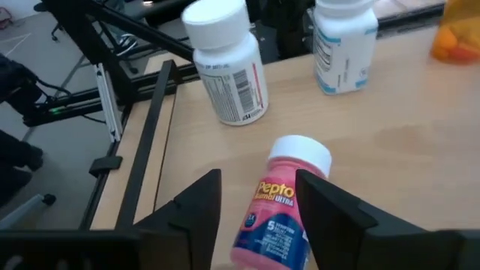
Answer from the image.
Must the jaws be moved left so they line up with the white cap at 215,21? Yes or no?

Yes

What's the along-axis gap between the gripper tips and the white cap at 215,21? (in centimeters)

8.2 centimeters

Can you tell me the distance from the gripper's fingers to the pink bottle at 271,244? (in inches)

1.1 inches

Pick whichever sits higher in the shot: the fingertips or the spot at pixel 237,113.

The spot at pixel 237,113

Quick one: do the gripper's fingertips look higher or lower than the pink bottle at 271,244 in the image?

Higher

